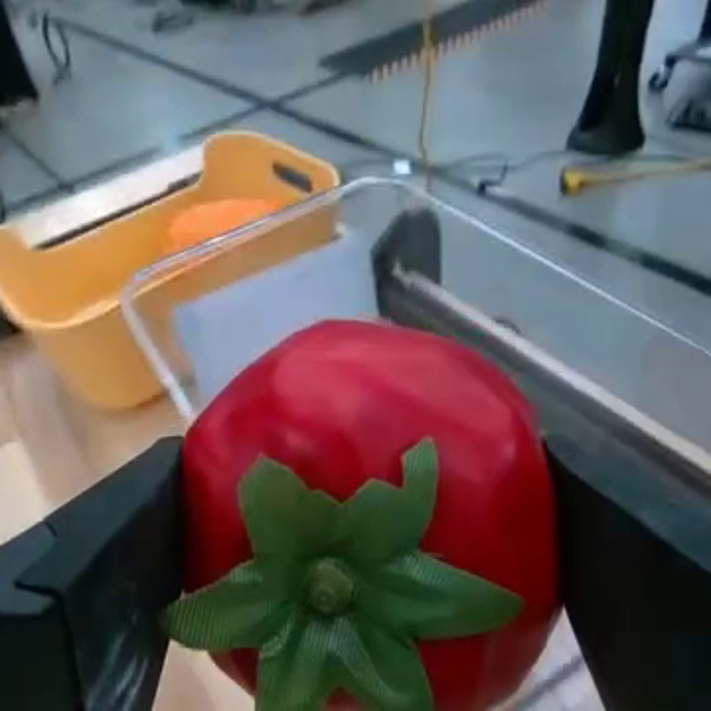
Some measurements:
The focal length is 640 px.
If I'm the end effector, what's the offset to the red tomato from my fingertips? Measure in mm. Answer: left by 2 / up by 19 / back by 11
